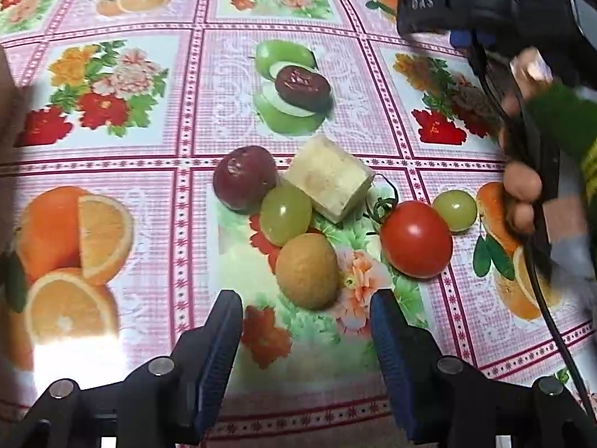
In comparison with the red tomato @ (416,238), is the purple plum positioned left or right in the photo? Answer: Left
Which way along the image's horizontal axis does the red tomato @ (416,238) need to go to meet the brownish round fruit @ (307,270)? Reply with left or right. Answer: Left
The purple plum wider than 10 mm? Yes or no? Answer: Yes
